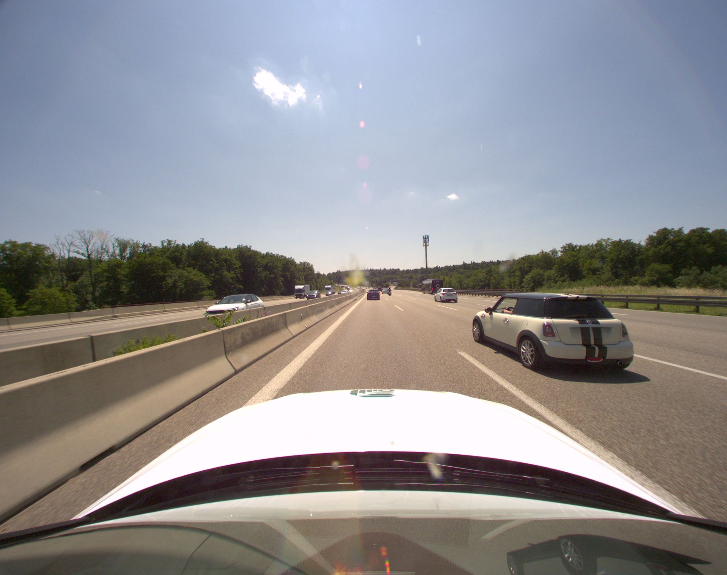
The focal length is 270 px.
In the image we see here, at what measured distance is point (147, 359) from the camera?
3216 mm

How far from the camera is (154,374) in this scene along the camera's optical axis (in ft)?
10.9

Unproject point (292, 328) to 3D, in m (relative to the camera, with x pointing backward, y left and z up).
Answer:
(-8.67, 2.43, -1.35)

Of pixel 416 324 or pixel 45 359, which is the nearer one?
pixel 45 359

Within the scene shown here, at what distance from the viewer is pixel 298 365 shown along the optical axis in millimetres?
5380

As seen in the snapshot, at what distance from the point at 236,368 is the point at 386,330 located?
5.75 meters

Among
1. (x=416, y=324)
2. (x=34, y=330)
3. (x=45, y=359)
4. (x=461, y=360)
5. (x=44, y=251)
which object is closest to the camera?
(x=45, y=359)

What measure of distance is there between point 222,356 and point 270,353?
1640mm

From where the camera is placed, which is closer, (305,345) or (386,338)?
(305,345)

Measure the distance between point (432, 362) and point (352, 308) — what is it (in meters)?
15.3

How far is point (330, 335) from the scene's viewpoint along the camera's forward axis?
8895 mm

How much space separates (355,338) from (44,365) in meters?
6.08

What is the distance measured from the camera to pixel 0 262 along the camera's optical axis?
71.8m

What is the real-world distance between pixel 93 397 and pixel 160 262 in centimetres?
8990

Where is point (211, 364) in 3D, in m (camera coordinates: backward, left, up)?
(-4.42, 2.56, -1.25)

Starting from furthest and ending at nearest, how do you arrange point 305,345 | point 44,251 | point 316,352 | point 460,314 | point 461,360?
point 44,251
point 460,314
point 305,345
point 316,352
point 461,360

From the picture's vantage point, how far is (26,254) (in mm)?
72136

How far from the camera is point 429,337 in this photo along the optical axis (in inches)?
325

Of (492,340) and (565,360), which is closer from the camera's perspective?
(565,360)

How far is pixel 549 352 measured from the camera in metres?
4.51

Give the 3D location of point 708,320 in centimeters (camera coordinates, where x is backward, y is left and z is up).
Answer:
(-1147, -1435, -143)

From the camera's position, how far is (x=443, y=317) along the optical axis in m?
13.9

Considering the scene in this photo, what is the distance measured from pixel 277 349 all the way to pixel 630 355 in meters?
6.67
